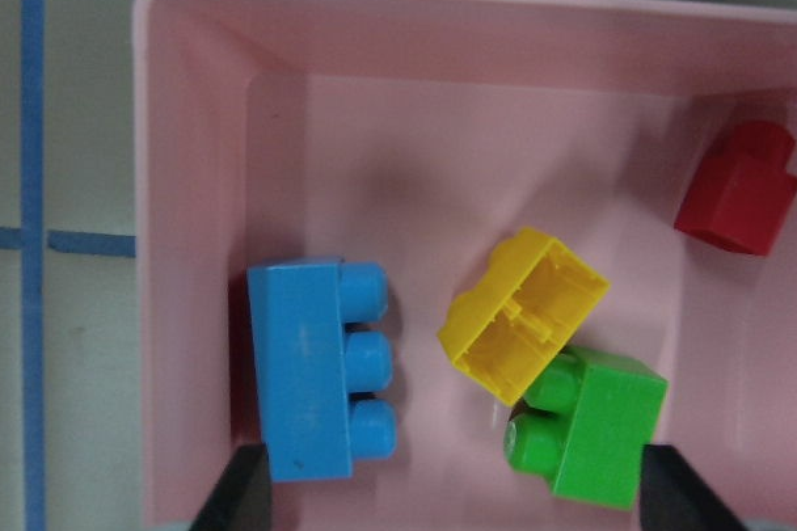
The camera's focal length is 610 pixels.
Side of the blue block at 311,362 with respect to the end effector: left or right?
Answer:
left
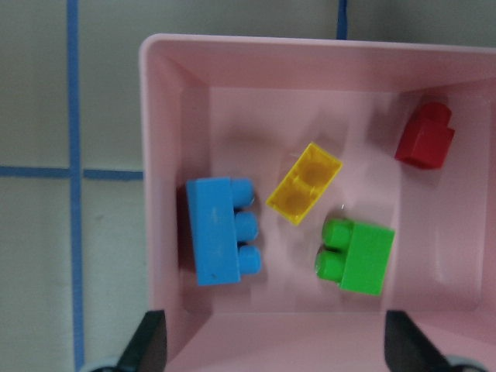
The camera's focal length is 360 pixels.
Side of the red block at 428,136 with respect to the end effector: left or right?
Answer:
right
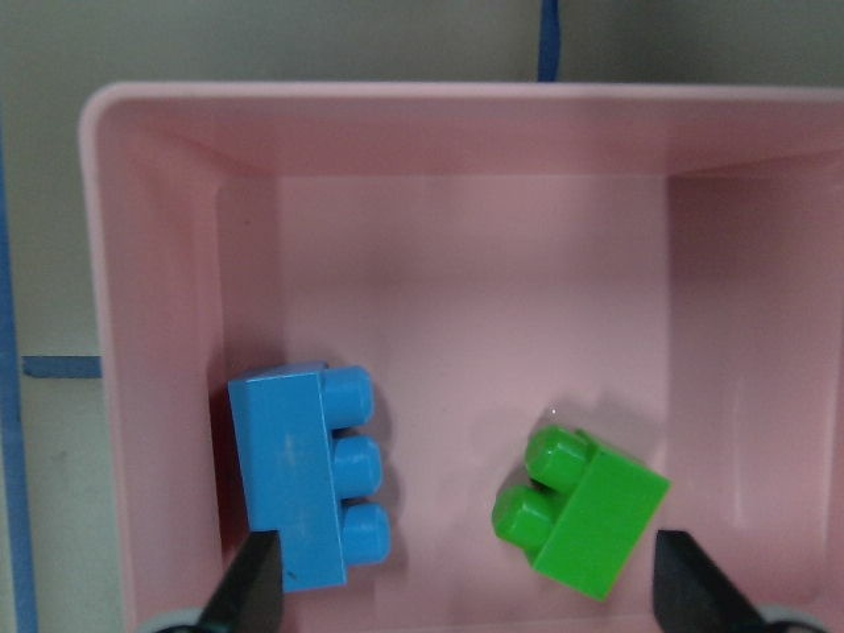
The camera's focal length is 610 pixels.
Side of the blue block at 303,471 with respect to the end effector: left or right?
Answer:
left
